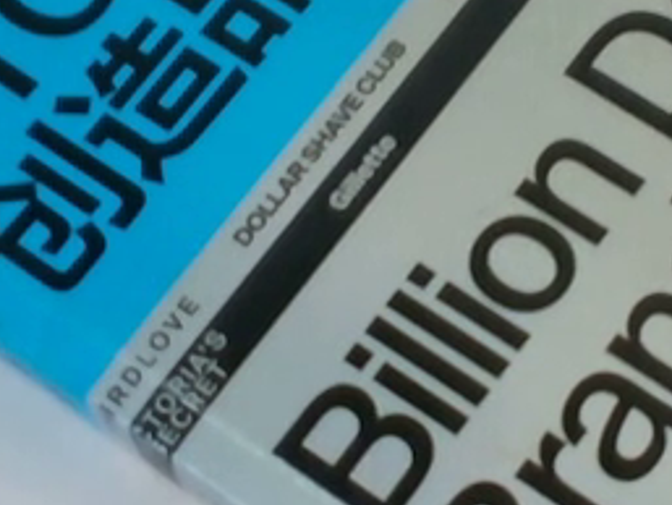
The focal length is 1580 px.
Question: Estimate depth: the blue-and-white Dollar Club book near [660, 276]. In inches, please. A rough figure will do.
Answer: approx. 10 in

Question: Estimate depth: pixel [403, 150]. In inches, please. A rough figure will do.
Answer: approx. 10 in

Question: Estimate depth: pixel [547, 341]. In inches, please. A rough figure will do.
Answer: approx. 10 in

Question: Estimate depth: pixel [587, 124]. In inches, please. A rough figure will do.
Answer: approx. 10 in

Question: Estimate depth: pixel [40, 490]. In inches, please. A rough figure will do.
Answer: approx. 11 in

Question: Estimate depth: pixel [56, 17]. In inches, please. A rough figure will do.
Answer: approx. 11 in

